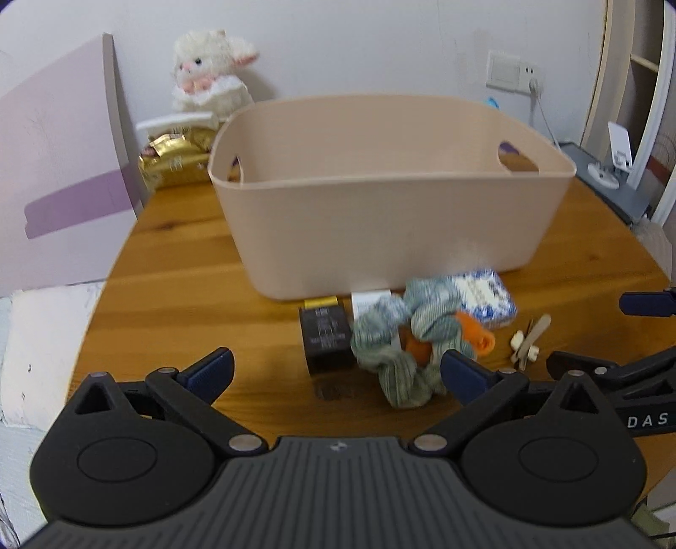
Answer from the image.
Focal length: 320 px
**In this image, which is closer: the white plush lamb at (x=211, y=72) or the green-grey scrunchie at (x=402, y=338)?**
green-grey scrunchie

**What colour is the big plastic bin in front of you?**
The big plastic bin is a pale pinkish beige.

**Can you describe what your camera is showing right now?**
I see a wooden table holding a large plastic bin, a small dark box, a bunched-up piece of fabric and other small items, with a plush toy behind and my black gripper in front.

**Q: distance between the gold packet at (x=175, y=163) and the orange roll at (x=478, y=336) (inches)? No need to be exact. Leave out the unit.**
17

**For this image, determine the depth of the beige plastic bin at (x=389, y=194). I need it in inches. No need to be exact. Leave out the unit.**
7

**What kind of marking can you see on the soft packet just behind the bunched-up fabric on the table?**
The packet has a blue-and-white printed pattern.

